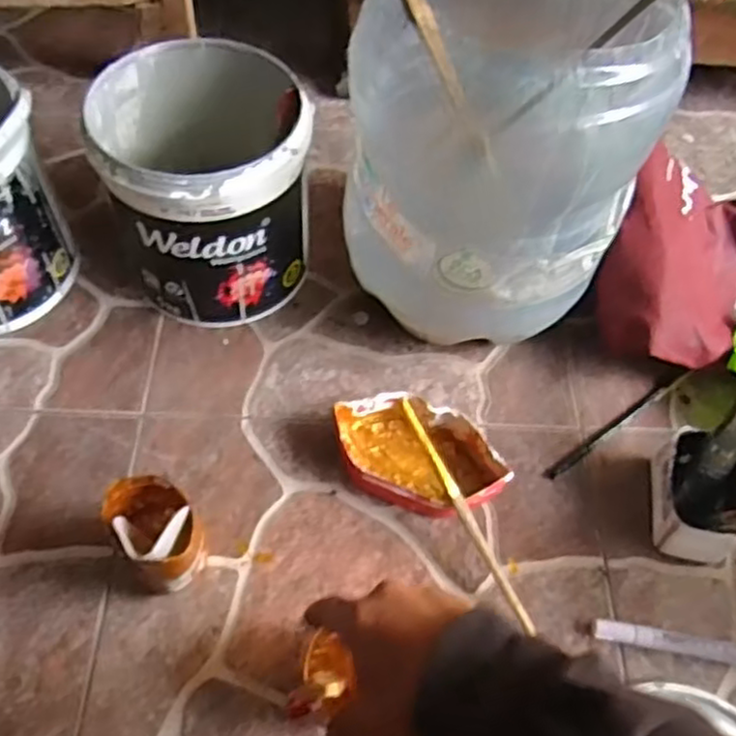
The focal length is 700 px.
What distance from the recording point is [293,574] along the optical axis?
56.7cm

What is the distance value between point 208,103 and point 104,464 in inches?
13.97

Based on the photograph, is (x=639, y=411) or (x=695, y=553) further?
(x=639, y=411)

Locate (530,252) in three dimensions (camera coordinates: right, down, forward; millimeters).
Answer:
(124, -88, 534)

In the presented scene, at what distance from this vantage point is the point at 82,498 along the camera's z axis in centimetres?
59.1

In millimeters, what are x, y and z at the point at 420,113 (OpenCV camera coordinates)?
(36, -174, 477)

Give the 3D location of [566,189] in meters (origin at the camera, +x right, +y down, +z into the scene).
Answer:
(0.137, -0.124, 0.484)

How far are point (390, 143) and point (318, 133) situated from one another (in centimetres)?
36.4

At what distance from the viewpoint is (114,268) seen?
28.26 inches

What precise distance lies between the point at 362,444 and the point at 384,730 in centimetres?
31.0

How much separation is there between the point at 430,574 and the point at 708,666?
0.736 feet

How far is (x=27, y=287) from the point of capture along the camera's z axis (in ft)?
2.16

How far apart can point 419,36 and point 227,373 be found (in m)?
0.35

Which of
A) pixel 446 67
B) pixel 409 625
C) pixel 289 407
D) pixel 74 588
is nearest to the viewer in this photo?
pixel 409 625

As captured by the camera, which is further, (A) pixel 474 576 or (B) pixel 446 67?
(A) pixel 474 576

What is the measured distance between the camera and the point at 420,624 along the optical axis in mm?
337

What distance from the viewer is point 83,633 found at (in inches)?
21.01

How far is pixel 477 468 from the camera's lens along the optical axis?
2.030 feet

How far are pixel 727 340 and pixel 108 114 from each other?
1.988 ft

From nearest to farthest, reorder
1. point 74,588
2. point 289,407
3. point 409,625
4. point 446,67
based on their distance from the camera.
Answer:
point 409,625 < point 446,67 < point 74,588 < point 289,407

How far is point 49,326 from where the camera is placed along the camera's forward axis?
2.262 feet

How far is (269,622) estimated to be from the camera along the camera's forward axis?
544 mm

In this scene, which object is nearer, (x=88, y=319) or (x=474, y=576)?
(x=474, y=576)
